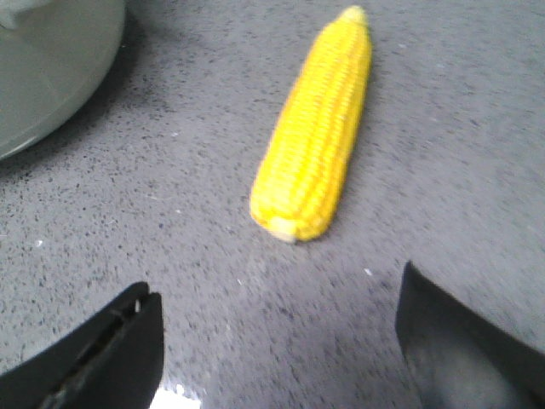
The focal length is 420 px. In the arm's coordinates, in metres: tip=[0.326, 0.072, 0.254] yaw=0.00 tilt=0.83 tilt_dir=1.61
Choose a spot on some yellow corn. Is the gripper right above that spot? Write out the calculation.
Yellow corn: at (298, 185)
Where the gripper would land: (291, 362)
Gap right in the image ≈ 0.008 m
Gap up in the image ≈ 0.087 m
Image right, in the arm's axes = (cos(yaw), sin(yaw)) = (cos(0.00), sin(0.00)) = (1.000, 0.000)
Image up, in the arm's axes = (-sin(yaw), cos(yaw)) = (0.000, 1.000)
Move = gap right × image right + gap up × image up = 0.008 × (1.000, 0.000) + 0.087 × (0.000, 1.000) = (0.008, 0.087) m
Target = tip + move = (0.326, 0.072) + (0.008, 0.087) = (0.334, 0.159) m
Length of the move = √(0.008² + 0.087²) = 0.087 m
Lined up (within 0.02 m)? 0.087 ≥ 0.02, so no
